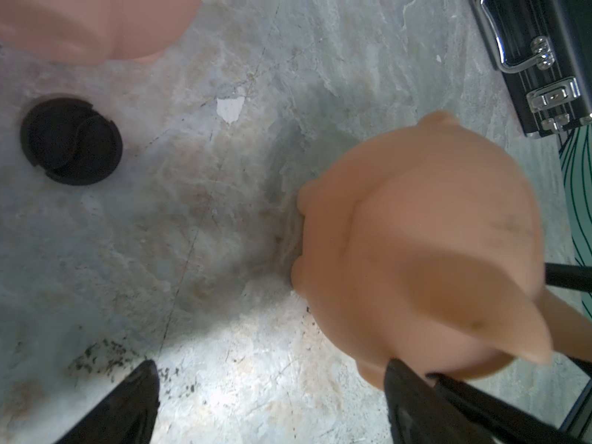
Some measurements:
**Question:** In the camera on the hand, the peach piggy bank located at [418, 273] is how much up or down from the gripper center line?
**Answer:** up: 3.0 cm

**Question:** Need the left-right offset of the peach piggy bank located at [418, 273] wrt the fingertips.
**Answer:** right: 5.7 cm

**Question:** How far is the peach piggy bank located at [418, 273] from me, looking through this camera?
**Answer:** approx. 9.6 cm

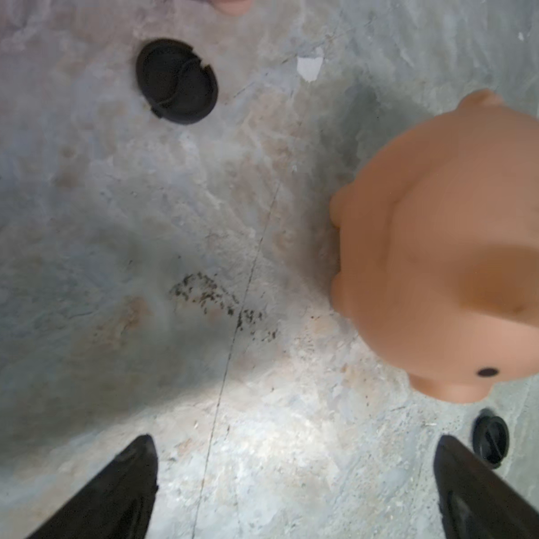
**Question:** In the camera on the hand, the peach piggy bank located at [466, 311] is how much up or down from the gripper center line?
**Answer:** up: 3.2 cm

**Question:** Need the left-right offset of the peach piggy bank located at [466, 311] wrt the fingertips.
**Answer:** right: 5.8 cm

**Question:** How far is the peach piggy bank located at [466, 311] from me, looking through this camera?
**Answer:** approx. 10.2 cm

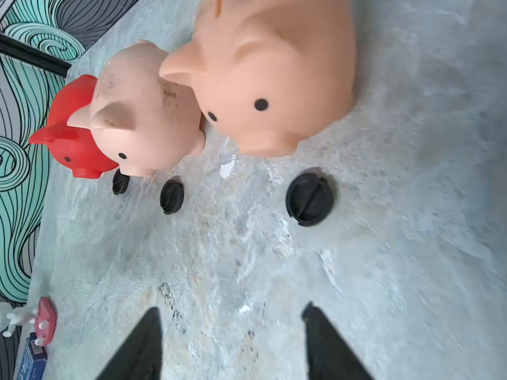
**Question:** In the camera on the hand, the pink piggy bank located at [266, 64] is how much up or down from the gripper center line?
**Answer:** up: 6.4 cm

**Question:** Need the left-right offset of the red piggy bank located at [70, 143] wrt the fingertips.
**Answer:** left: 18.0 cm

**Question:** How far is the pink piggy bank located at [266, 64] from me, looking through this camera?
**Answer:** approx. 14.1 cm

